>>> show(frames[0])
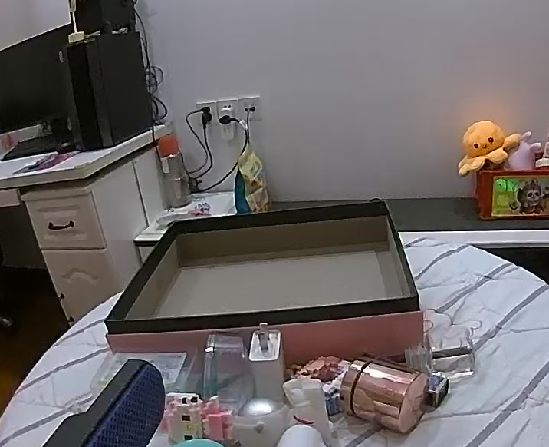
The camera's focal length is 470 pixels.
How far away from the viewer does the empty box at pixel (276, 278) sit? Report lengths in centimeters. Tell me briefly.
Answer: Maybe 54 cm.
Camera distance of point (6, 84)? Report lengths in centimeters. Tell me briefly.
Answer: The camera is 171 cm from point (6, 84).
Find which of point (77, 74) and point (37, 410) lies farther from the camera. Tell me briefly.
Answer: Point (77, 74) sits farther back.
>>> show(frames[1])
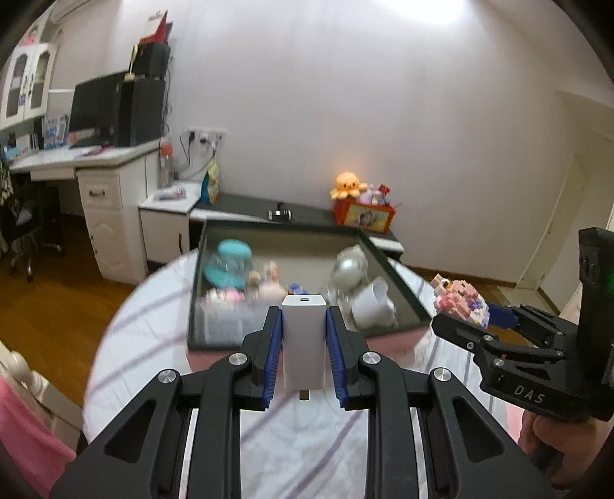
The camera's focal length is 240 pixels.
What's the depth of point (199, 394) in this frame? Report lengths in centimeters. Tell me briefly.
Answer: The depth is 6 cm.
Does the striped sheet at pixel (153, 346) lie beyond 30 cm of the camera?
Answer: no
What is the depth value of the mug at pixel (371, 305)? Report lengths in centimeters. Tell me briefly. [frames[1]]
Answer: 27 cm or so.
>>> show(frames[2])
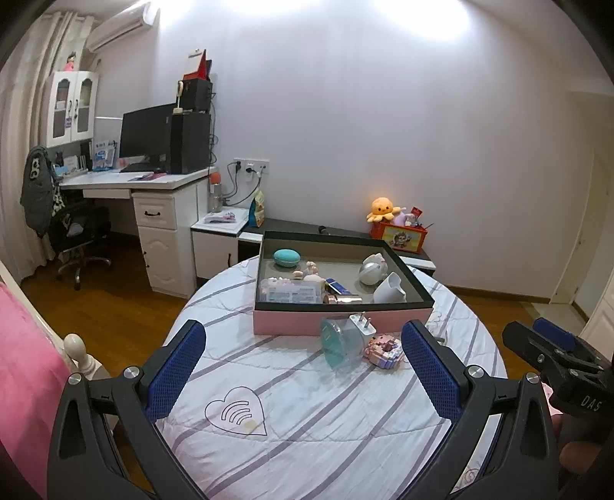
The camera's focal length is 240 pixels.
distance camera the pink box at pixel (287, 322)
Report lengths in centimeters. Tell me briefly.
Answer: It's roughly 30 cm from the lens.
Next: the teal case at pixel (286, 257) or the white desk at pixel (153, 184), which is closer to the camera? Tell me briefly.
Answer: The teal case is closer to the camera.
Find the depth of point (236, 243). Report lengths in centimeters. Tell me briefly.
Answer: The depth is 127 cm.
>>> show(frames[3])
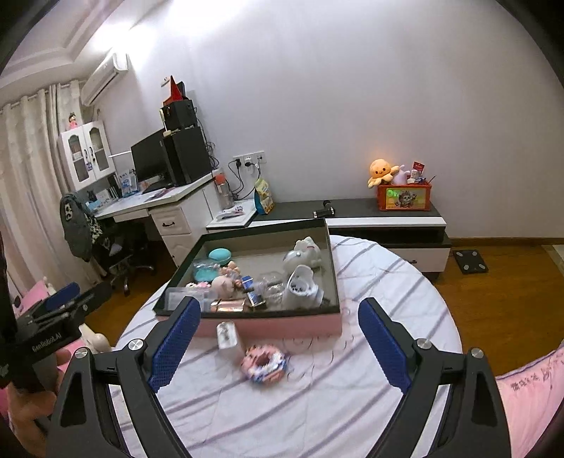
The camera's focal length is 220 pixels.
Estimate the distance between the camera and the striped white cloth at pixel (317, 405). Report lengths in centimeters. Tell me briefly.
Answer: I'd estimate 18 cm.
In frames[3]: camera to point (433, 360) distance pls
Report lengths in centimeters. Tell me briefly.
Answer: Its depth is about 5 cm.
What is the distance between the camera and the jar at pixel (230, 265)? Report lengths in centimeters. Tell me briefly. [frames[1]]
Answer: I'd estimate 31 cm.
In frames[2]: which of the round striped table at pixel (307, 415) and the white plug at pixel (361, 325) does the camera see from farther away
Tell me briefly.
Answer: Probably the white plug.
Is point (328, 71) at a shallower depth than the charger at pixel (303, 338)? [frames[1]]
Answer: no
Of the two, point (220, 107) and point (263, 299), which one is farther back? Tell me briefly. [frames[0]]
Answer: Point (220, 107) lies farther out.
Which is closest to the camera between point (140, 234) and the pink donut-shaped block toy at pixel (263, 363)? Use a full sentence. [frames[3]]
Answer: The closer one is the pink donut-shaped block toy at pixel (263, 363).
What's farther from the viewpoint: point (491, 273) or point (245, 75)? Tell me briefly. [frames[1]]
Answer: Point (491, 273), it's more distant.
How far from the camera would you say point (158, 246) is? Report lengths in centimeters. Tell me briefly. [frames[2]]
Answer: Approximately 116 cm.
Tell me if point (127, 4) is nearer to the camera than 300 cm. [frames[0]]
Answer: yes
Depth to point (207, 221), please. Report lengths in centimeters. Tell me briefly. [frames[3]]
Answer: Depth: 139 cm.
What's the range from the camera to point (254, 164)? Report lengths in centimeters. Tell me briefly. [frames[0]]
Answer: Around 158 cm.
